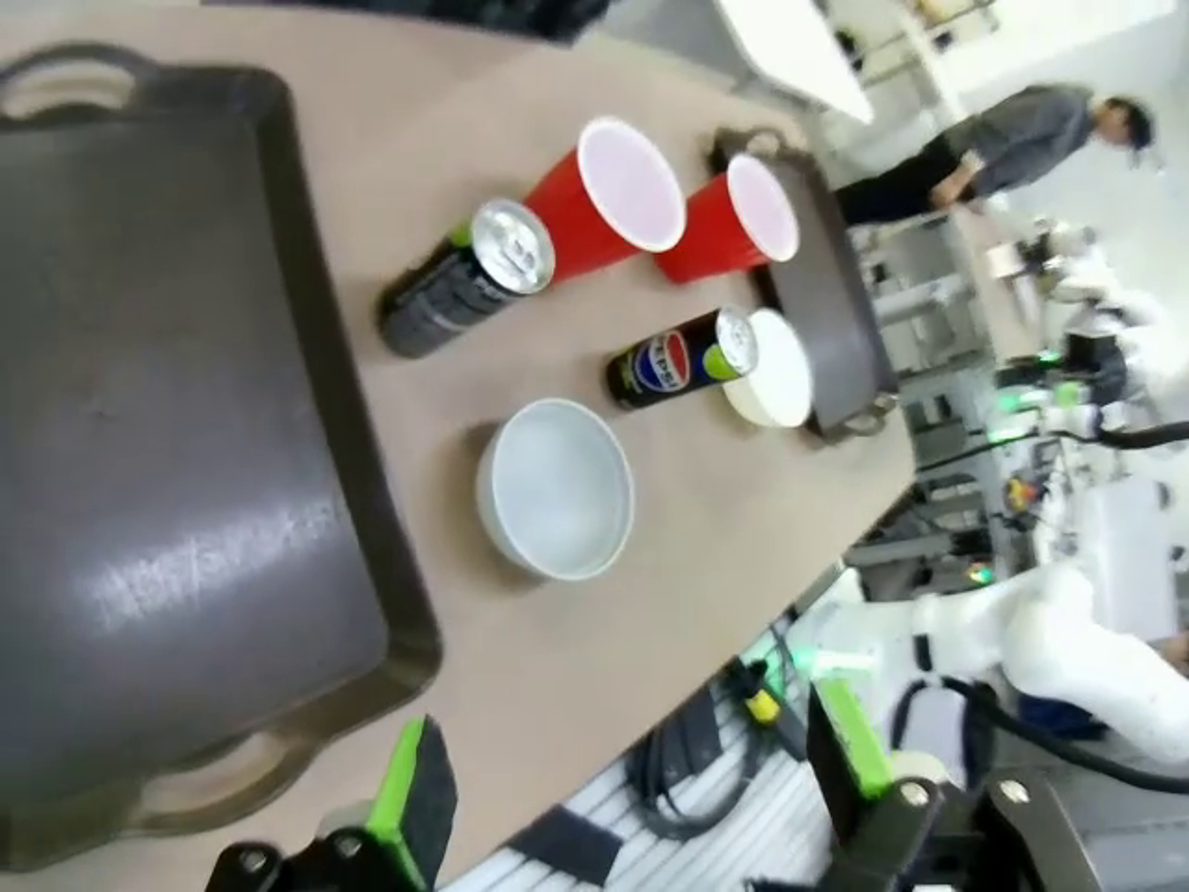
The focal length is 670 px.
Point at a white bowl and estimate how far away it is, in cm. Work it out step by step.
Position in the image: (554, 497)
Endpoints: (554, 400), (554, 578)
Size in the image = 578 − 400 = 178 px
True size ≈ 12.0 cm
Distance = focal length × true size / size in the image = 670 × 12.0 / 178 = 45.2 cm
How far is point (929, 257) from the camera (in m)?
2.08
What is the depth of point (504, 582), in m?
0.45
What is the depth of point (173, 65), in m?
0.30
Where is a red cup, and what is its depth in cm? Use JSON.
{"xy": [740, 227], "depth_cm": 52.3}
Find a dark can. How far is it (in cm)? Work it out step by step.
Position in the image: (708, 352)
Endpoints: (671, 329), (691, 391)
Size in the image = √((691 − 671)² + (391 − 329)²) = 65 px
True size ≈ 4.7 cm
Distance = focal length × true size / size in the image = 670 × 4.7 / 65 = 48.4 cm
